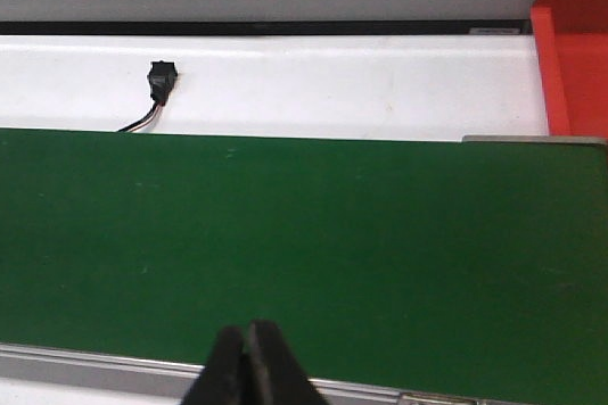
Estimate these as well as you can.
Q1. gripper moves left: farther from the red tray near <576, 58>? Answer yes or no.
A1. yes

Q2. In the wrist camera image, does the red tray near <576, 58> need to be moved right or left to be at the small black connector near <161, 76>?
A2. left

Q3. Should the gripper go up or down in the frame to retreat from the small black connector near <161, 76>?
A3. down

